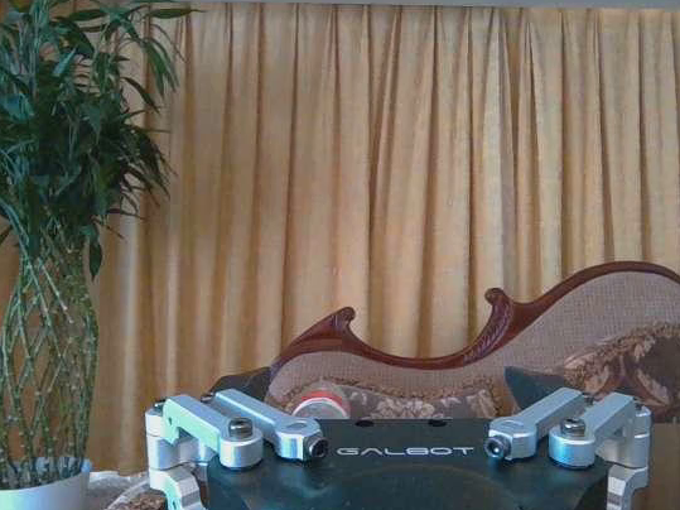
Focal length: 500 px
How far would I have to move to get from the surface at 660,164 to the surface at 459,65 in a straight line?
A. 58 cm
B. 110 cm
C. 210 cm
D. 30 cm

B

i need the depth for the surface at 459,65
A. 117 cm
B. 242 cm

B

Tell me the distance from the viewpoint to the surface at 656,249.
A. 233 cm
B. 142 cm

A

The surface at 290,222 — depth?
A. 352 cm
B. 516 cm
C. 164 cm
D. 240 cm

D

Camera-wise, the surface at 660,164 or the surface at 293,352, which is closer?
A. the surface at 293,352
B. the surface at 660,164

A

I want to know how far the surface at 365,177 is from the camera.
A. 525 cm
B. 780 cm
C. 238 cm
D. 354 cm

C

